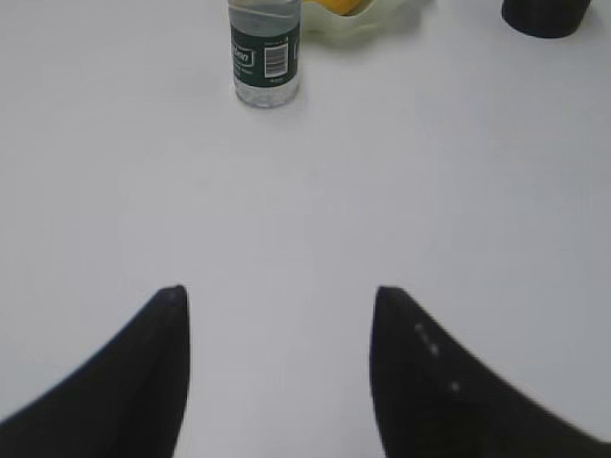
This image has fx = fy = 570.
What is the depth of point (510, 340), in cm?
36.5
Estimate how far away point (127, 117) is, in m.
0.507
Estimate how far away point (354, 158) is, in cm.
47.1
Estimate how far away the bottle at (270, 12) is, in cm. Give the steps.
True size ~ 5.7 cm
Edges: (229, 12), (300, 12)
Size in the image = 300 - 229 = 71 px
Distance from the camera = focal length * true size / size in the image = 570 * 5.7 / 71 = 45.8 cm
